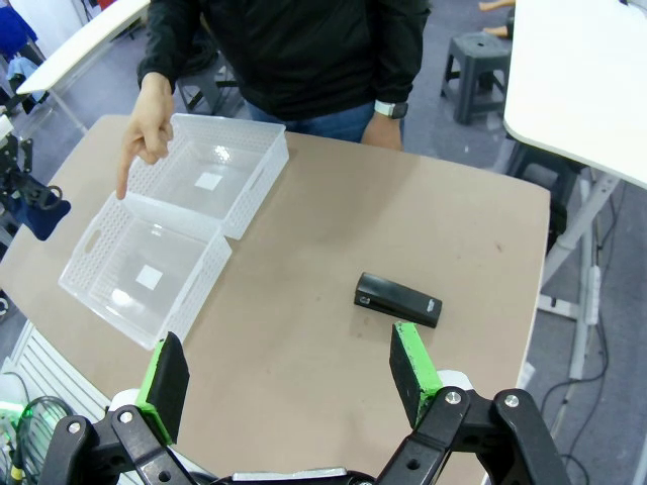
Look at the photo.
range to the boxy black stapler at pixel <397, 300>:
45cm.
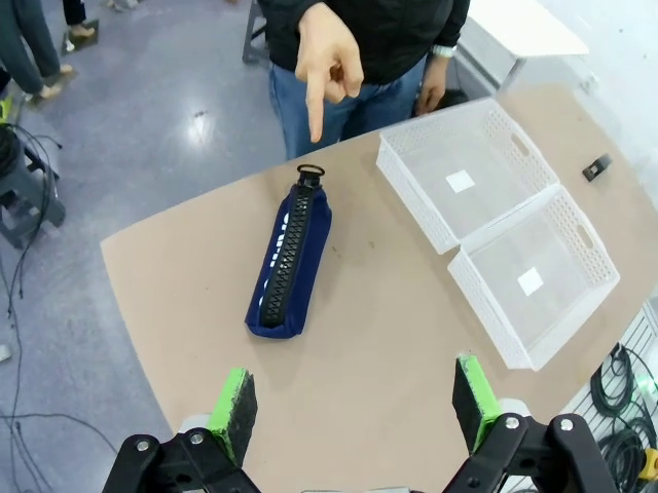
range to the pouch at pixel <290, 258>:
43cm.
